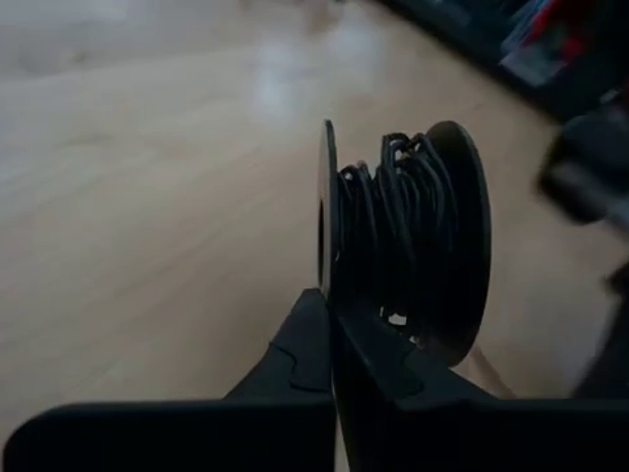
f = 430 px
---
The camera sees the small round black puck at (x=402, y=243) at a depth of 111 mm.
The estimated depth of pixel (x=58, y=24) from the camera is 216 mm.
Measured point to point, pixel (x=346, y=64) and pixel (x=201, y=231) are 230 mm apart.
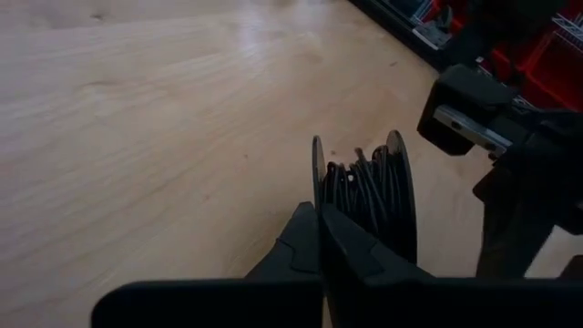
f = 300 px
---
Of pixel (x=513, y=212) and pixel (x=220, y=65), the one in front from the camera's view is pixel (x=513, y=212).
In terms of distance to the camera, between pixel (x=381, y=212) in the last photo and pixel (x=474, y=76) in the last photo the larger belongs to pixel (x=474, y=76) in the last photo.
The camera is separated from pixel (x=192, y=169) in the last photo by 147 mm.
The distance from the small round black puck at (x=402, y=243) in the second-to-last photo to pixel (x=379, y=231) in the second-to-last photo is 7 mm.
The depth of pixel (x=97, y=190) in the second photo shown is 120 mm.
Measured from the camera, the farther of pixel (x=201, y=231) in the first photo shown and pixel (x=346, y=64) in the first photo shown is pixel (x=346, y=64) in the first photo shown.
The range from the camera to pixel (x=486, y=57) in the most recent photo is 457 mm.
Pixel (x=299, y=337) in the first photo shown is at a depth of 78 mm.
